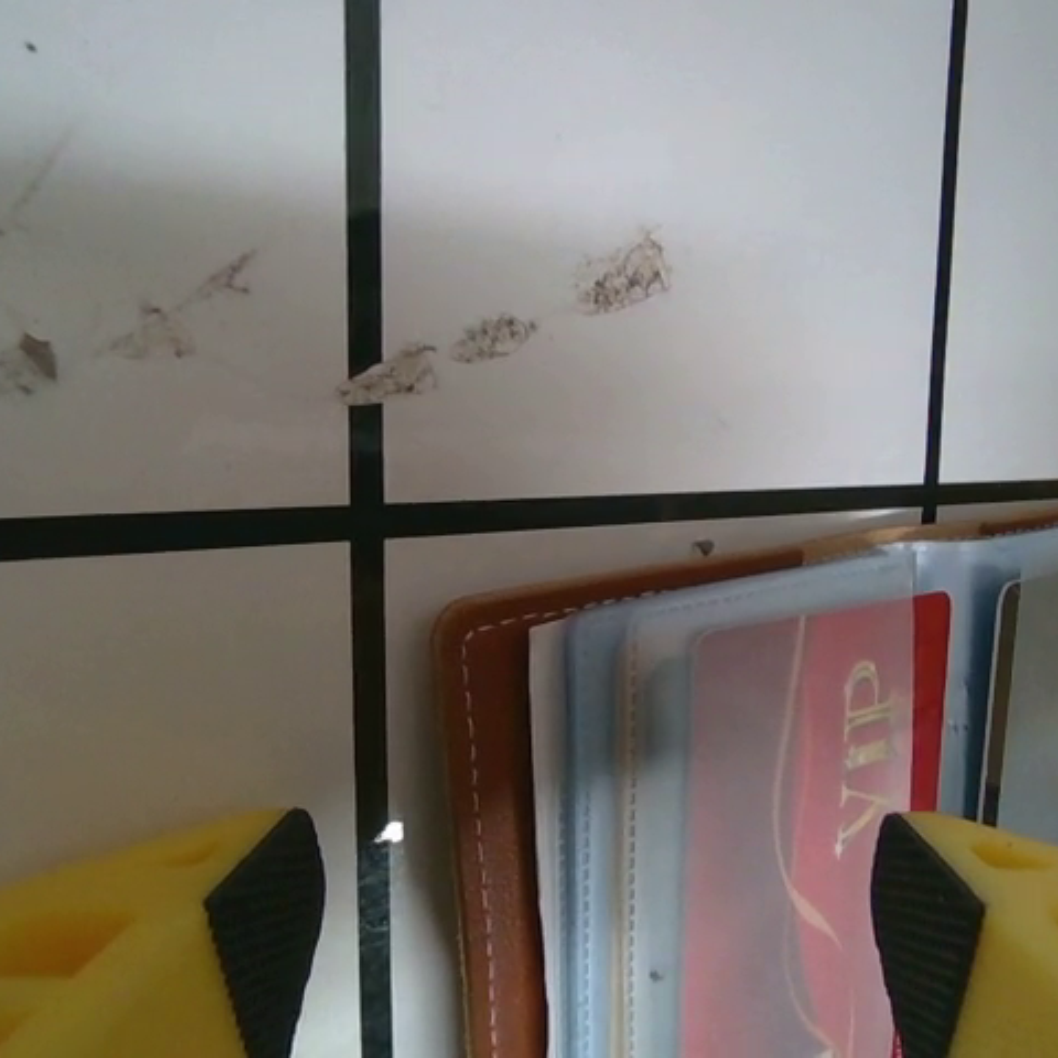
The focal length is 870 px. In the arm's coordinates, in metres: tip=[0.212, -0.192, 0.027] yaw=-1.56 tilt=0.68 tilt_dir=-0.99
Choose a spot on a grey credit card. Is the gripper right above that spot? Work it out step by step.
Grey credit card: pixel (1056, 622)
Spot straight below the gripper: (543, 815)
Gap right in the image ≈ 0.107 m
Gap up in the image ≈ 0.011 m
Image right, in the arm's axes = (cos(yaw), sin(yaw)) = (cos(-1.56), sin(-1.56)) = (0.011, -1.000)
Image up, in the arm's axes = (-sin(yaw), cos(yaw)) = (1.000, 0.011)
Move = gap right × image right + gap up × image up = 0.107 × (0.011, -1.000) + 0.011 × (1.000, 0.011) = (0.012, -0.107) m
Target = tip + move = (0.212, -0.192) + (0.012, -0.107) = (0.224, -0.299) m
Length of the move = √(0.012² + (-0.107)²) = 0.108 m
Lined up (within 0.02 m)? 0.108 ≥ 0.02, so no
